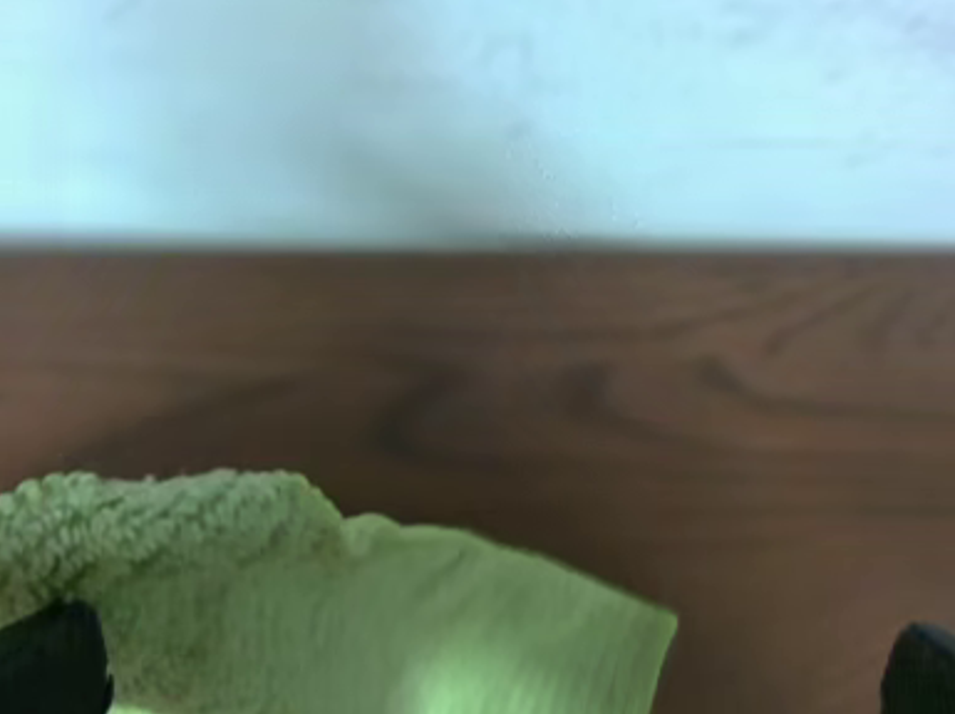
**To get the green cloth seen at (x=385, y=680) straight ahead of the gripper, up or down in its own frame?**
The gripper should go down.

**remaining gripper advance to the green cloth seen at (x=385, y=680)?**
14.1 centimeters forward.

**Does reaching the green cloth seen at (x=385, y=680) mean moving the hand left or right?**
Left for the green cloth seen at (x=385, y=680).

